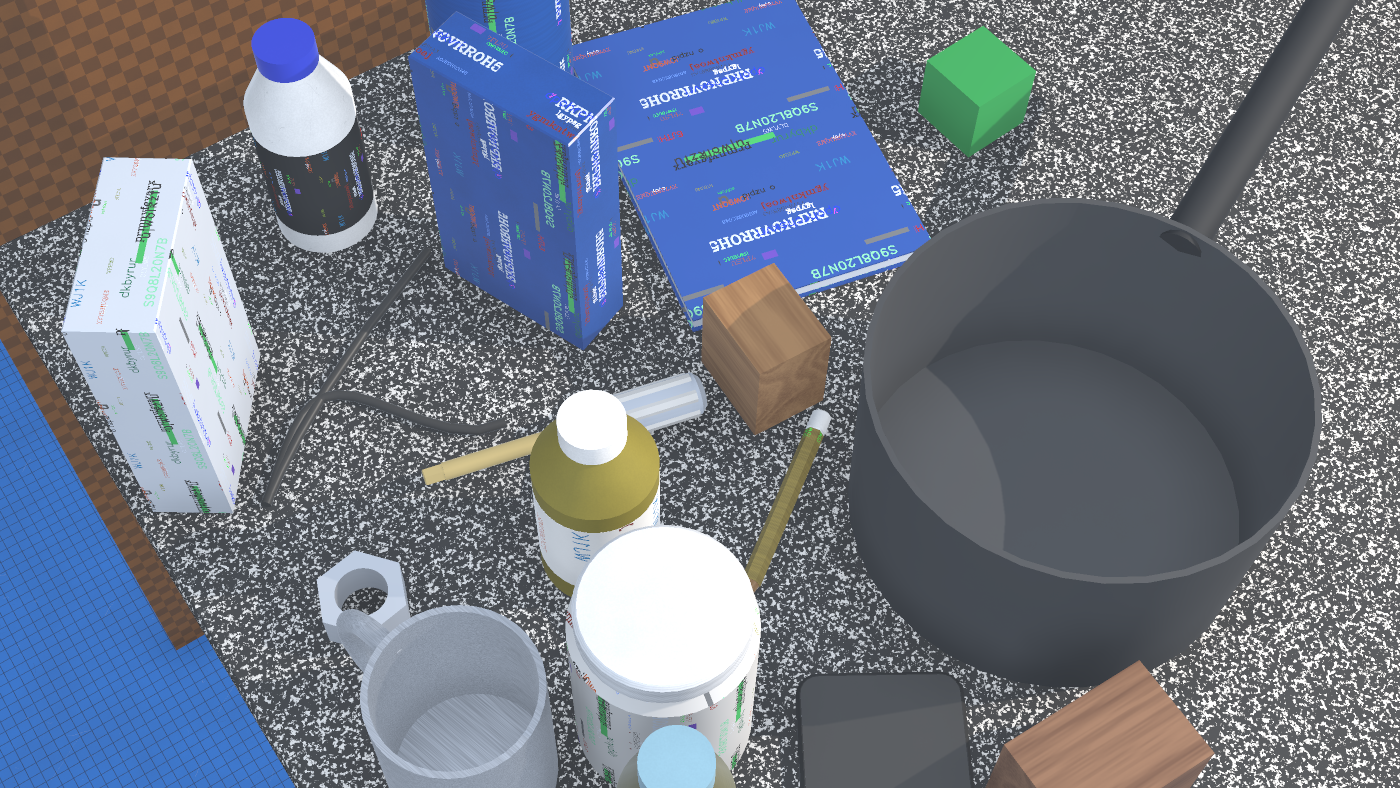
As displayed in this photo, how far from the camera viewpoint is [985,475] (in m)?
0.890

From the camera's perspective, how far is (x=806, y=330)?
2.854 feet

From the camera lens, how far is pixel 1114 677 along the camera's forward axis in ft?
2.545

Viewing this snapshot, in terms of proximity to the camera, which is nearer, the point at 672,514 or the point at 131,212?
the point at 131,212

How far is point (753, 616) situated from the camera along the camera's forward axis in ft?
2.358

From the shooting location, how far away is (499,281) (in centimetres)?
92.9

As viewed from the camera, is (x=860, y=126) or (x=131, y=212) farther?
(x=860, y=126)

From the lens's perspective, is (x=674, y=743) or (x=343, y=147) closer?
(x=674, y=743)

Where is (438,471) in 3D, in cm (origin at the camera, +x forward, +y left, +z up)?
(87.3, 12.7, -3.8)

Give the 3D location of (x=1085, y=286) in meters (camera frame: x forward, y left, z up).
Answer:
(0.891, -0.191, 0.053)

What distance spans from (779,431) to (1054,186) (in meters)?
0.222

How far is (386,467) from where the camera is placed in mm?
892

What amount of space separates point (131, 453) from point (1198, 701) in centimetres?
50.5

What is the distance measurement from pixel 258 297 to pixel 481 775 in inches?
13.31

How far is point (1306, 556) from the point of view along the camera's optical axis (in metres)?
0.873

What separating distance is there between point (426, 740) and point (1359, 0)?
696mm

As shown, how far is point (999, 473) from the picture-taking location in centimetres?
89.1

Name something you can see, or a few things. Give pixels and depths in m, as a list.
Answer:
- block (764,348): 0.864 m
